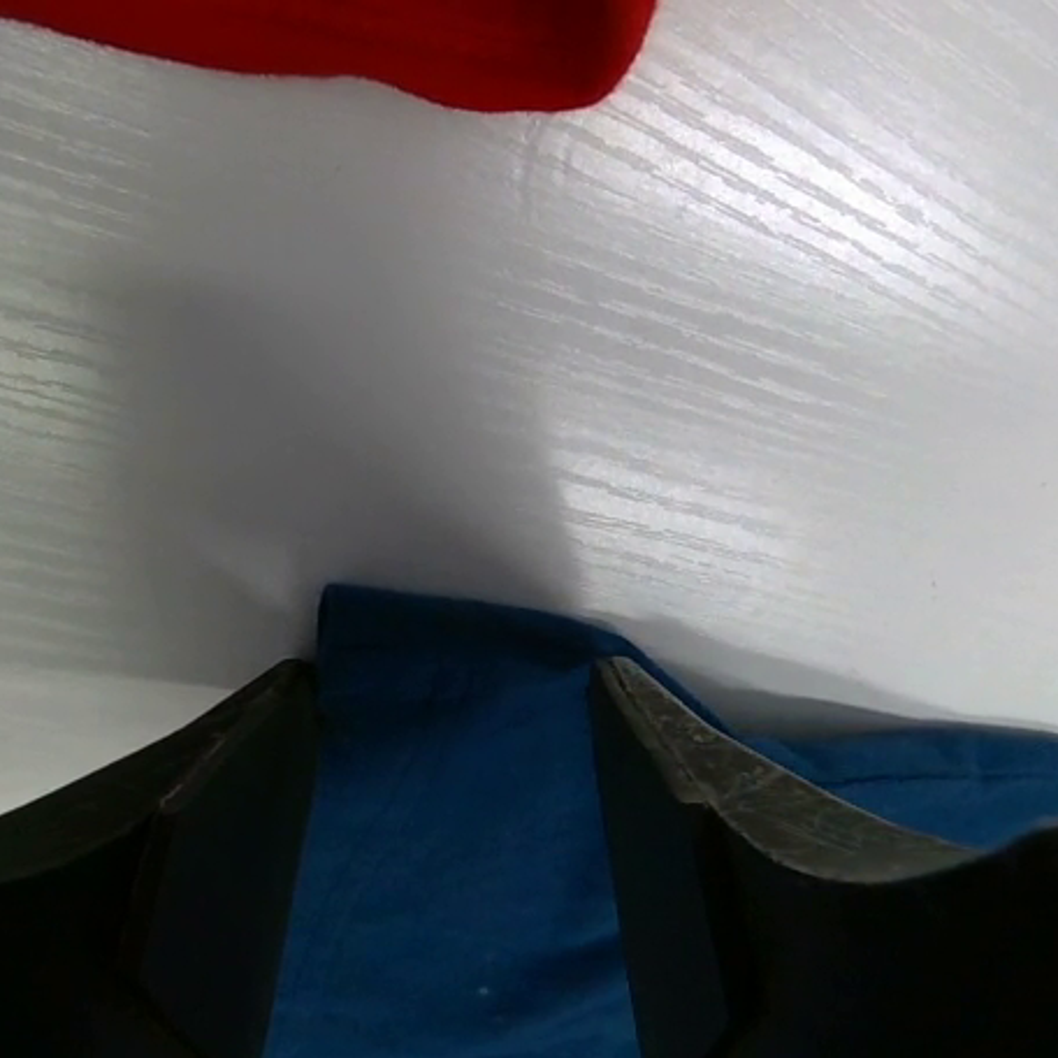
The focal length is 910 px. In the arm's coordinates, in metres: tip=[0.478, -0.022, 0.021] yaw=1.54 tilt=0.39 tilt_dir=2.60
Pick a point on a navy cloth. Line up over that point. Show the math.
Navy cloth: at (455, 980)
Spot straight below the gripper: (447, 662)
Gap right in the picture ≈ -0.001 m
Gap up in the picture ≈ -0.090 m
Picture right, in the arm's axes = (cos(yaw), sin(yaw)) = (cos(1.54), sin(1.54)) = (0.031, 1.000)
Picture up, in the arm's axes = (-sin(yaw), cos(yaw)) = (-1.000, 0.031)
Move = gap right × picture right + gap up × picture up = -0.001 × (0.031, 1.000) + (-0.090) × (-1.000, 0.031) = (0.090, -0.004) m
Target = tip + move = (0.478, -0.022) + (0.090, -0.004) = (0.568, -0.026) m
Length of the move = √(0.090² + (-0.004)²) = 0.090 m
Lined up to begin with (within 0.02 m)? 0.090 ≥ 0.02, so no
